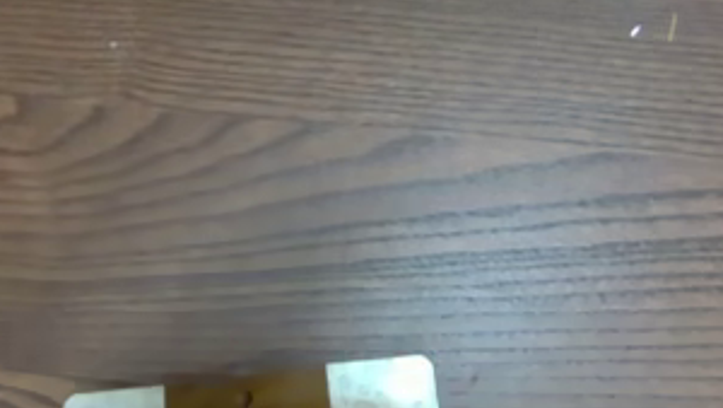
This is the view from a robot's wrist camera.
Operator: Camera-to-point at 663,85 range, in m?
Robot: 0.362m
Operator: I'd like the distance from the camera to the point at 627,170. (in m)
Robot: 0.353m
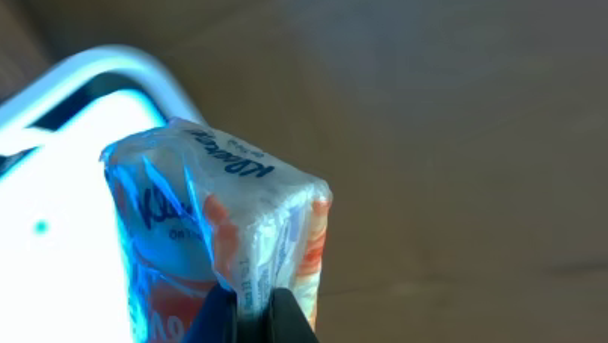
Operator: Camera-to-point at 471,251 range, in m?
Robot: 0.213m
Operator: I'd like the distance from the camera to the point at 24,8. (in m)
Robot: 0.208m
